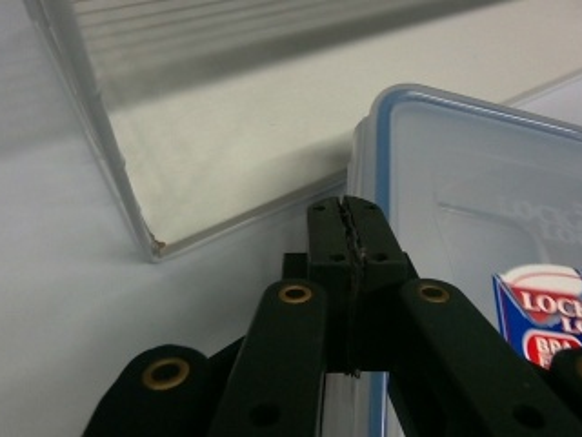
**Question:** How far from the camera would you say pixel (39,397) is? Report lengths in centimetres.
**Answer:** 13.9 centimetres

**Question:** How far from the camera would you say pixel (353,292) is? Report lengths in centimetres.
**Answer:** 8.1 centimetres

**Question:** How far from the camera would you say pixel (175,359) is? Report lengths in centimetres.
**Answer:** 6.2 centimetres

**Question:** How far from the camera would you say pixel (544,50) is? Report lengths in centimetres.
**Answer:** 27.3 centimetres

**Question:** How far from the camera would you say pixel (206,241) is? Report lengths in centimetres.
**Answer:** 17.4 centimetres

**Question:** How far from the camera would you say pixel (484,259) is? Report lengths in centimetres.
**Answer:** 14.3 centimetres

